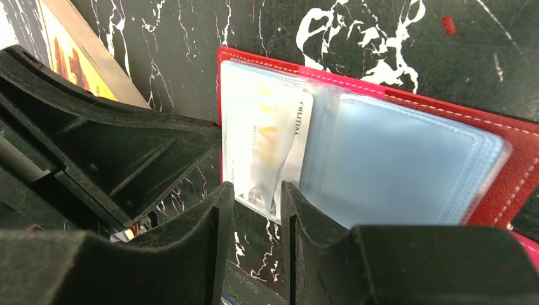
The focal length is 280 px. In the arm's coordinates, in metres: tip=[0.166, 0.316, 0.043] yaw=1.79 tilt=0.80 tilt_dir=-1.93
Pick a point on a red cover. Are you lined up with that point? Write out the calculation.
Red cover: pixel (511, 189)
Spot straight below the gripper: (276, 175)
Offset right in the picture ≈ 0.101 m
Offset up in the picture ≈ 0.027 m (measured in the arm's xy plane; from this camera angle, the point appears below the landing spot)
Picture right, in the arm's axes = (cos(yaw), sin(yaw)) = (cos(1.79), sin(1.79)) = (-0.217, 0.976)
Picture up, in the arm's axes = (-sin(yaw), cos(yaw)) = (-0.976, -0.217)
Move = offset right × picture right + offset up × picture up = 0.101 × (-0.217, 0.976) + 0.027 × (-0.976, -0.217) = (-0.048, 0.093) m
Target = tip + move = (0.166, 0.316) + (-0.048, 0.093) = (0.118, 0.409) m
Length of the move = √((-0.048)² + 0.093²) = 0.105 m
Lined up (within 0.02 m)? 0.105 ≥ 0.02, so no
